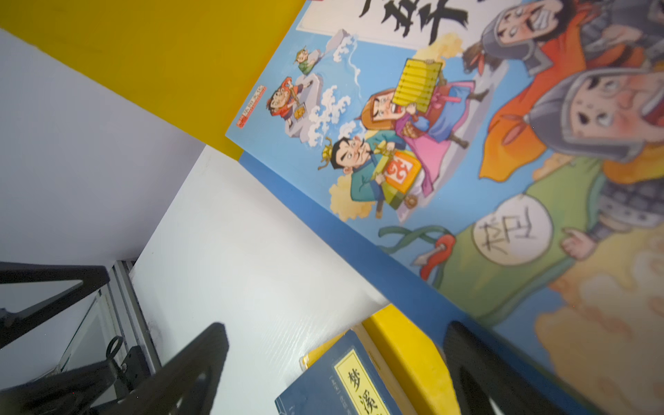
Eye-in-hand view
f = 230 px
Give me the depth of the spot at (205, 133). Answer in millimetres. 167 mm
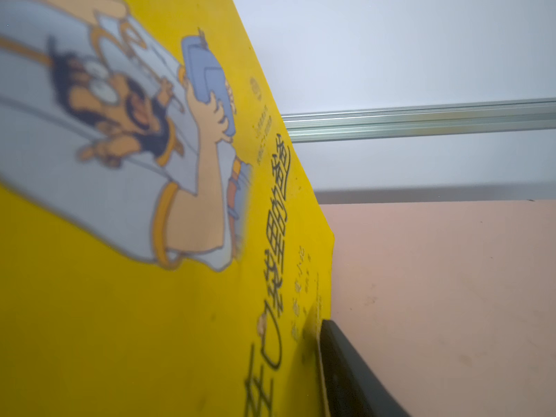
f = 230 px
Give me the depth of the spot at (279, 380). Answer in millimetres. 71 mm
